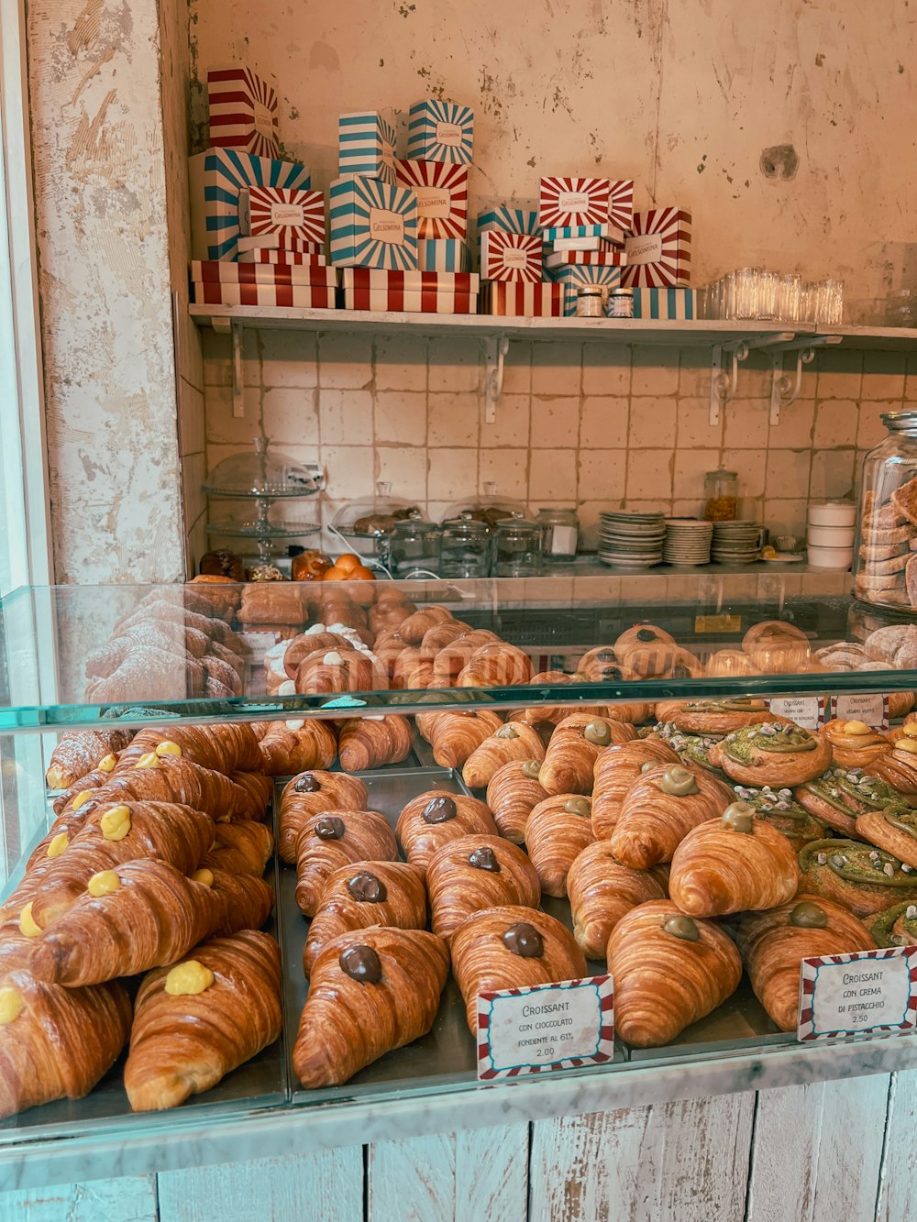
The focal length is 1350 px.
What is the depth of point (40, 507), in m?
1.91
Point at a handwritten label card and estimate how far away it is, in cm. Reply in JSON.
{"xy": [546, 1028], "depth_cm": 105.3}
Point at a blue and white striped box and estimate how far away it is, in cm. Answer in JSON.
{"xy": [226, 193], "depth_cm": 233.1}
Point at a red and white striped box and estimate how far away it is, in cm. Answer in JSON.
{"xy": [411, 291], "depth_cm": 235.9}
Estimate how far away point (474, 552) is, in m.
2.43
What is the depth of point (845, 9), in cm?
277.8
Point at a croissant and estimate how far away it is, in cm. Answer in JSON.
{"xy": [127, 925], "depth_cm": 101.5}
